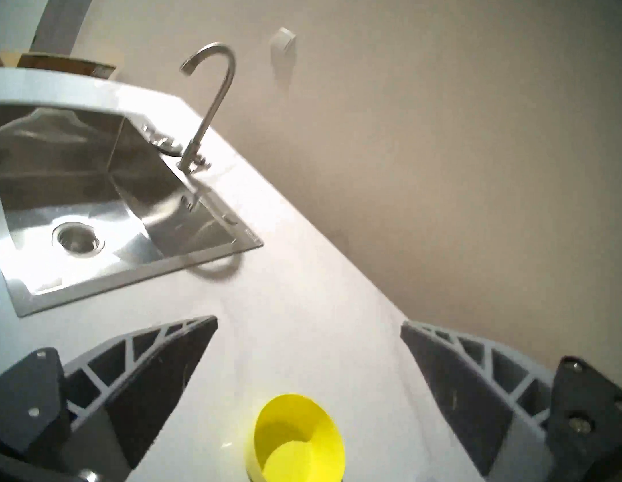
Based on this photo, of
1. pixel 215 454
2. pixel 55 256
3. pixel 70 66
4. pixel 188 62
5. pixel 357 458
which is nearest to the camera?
pixel 215 454

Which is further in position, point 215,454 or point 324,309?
point 324,309

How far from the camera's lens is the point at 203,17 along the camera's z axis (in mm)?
1156

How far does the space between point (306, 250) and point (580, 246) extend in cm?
86.9

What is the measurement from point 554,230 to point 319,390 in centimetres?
88.7

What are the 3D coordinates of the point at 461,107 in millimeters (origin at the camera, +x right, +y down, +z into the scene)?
(481, -428, 834)

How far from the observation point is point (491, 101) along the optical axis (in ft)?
2.597

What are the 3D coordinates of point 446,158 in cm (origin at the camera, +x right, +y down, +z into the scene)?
(44.5, -27.1, 88.6)

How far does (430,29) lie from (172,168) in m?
0.907

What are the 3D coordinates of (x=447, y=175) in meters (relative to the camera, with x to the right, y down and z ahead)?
(0.452, -0.217, 0.894)

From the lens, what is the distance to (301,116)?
41.94 inches

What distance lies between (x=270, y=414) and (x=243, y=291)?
20.9 centimetres

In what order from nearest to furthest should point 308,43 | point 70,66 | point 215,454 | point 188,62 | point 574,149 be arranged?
point 215,454, point 188,62, point 574,149, point 308,43, point 70,66

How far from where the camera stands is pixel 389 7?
0.848m

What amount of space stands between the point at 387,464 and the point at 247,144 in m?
1.183

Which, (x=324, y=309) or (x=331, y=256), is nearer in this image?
(x=324, y=309)

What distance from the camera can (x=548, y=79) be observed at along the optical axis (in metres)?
0.699

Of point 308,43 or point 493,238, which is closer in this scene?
point 493,238

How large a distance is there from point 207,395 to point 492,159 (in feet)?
3.197

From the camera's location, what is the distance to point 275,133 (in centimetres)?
112.6

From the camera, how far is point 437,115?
87.0 cm

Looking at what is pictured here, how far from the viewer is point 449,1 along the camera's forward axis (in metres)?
0.763

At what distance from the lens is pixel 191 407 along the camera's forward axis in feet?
0.936
